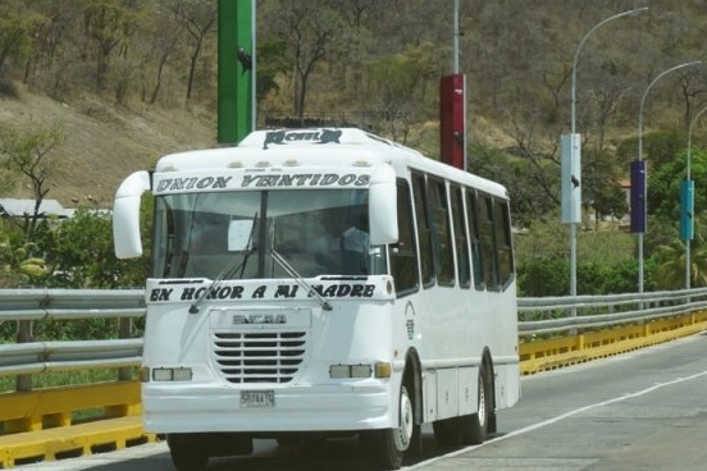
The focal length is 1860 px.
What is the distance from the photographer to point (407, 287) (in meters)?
16.1

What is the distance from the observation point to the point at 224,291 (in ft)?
50.1

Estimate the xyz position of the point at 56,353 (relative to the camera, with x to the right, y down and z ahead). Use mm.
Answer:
(-2817, 1126, 17683)

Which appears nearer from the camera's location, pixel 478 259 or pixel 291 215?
pixel 291 215

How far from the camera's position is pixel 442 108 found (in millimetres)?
35581

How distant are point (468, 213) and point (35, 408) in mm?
4811

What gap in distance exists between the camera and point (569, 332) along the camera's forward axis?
1690 inches

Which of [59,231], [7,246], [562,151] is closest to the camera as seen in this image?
[562,151]

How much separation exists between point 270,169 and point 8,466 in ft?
11.0

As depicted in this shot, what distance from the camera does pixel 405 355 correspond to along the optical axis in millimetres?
15816

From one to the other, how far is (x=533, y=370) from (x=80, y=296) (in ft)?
64.1

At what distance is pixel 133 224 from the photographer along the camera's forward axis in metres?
15.1

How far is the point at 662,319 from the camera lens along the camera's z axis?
59.2 meters

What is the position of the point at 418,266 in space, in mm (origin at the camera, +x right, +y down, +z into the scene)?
(573, 278, 16448)

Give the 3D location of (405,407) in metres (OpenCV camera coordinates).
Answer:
(0.44, 1.47, 15.81)

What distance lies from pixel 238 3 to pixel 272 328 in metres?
11.8

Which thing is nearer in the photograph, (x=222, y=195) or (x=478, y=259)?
(x=222, y=195)

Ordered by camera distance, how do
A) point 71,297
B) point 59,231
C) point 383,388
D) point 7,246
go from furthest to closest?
1. point 59,231
2. point 7,246
3. point 71,297
4. point 383,388

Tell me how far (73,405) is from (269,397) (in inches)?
142

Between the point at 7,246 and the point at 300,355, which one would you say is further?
the point at 7,246

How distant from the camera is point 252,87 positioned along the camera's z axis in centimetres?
2586

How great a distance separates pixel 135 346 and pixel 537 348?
20.0 m

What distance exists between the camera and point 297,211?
15.5 m
